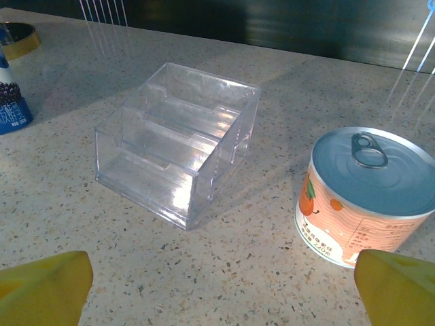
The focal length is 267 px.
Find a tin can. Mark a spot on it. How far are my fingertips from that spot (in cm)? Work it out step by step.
Where the fingertips would meet: at (222, 264), depth ≈ 9.3 cm
Tin can: at (368, 196), depth ≈ 14.5 cm
Forward = object depth - fingertip depth = 14.5 - 9.3 = 5.2 cm
Right of the fingertips ≈ 8.0 cm
Down from the fingertips ≈ -1.8 cm
Total distance = √(forward² + right² + down²) = √(5.2² + 8.0² + (-1.8)²) = 9.7 cm
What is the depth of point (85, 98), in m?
0.338
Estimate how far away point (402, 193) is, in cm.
14.5
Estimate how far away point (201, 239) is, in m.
0.194
